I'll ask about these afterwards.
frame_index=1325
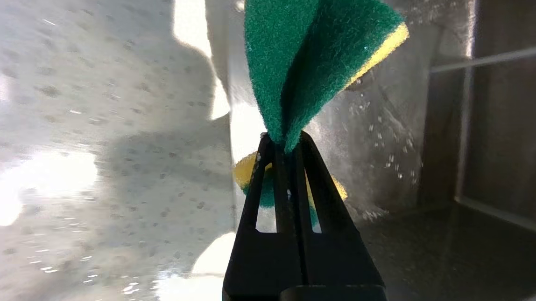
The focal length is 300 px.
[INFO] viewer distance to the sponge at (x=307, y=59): 3.9 in
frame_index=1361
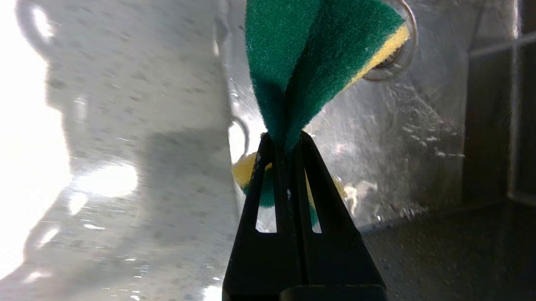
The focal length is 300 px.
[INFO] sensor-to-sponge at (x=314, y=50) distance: 3.9 in
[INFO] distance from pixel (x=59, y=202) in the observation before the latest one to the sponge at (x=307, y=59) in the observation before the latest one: 4.5 in
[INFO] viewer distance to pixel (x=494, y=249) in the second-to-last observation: 15.3 in
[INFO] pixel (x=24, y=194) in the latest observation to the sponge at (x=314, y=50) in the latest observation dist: 5.3 in
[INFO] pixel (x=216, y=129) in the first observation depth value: 5.9 in
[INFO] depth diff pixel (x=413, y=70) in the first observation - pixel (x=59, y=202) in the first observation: 13.6 in
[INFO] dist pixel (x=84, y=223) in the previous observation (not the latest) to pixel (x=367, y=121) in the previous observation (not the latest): 15.8 in
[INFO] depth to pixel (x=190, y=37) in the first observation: 5.4 in
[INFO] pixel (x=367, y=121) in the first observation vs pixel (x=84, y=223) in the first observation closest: Pixel (x=84, y=223) in the first observation
